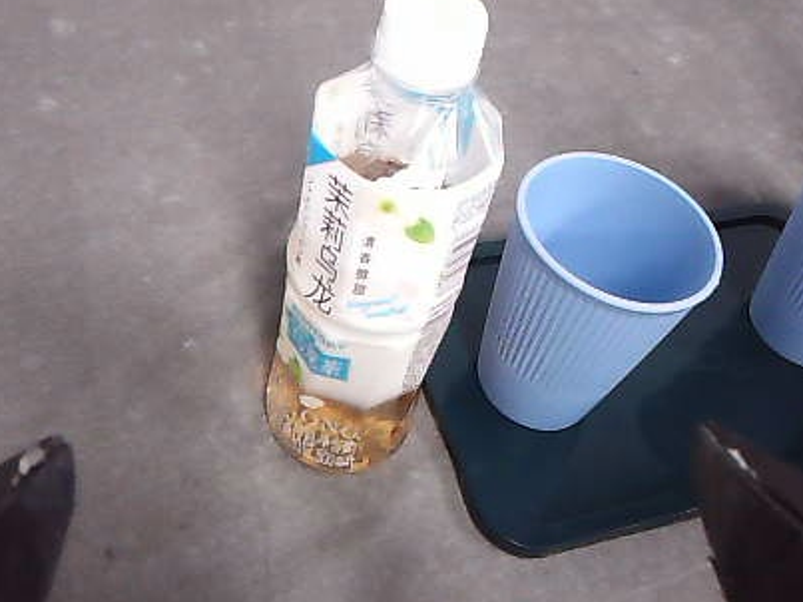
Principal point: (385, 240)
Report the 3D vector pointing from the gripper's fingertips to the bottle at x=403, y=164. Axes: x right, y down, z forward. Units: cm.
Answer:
(0.4, -5.2, 13.8)
